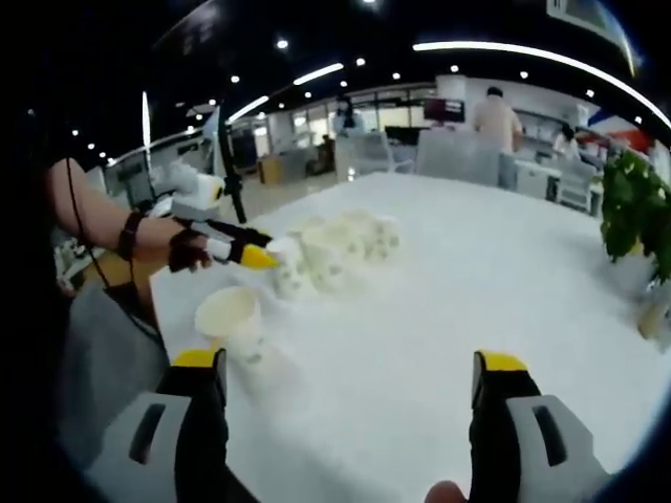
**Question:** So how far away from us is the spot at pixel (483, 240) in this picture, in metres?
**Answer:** Approx. 0.435 m

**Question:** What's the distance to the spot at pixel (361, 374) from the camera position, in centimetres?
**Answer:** Approx. 21.4 cm

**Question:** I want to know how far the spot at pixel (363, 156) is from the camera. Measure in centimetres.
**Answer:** Approx. 217.4 cm

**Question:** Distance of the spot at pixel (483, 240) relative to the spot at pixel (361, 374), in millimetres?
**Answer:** Approx. 402 mm

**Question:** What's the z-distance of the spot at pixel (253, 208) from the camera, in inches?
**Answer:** Approx. 147.3 in

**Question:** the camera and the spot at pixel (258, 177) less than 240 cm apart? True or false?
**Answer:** False

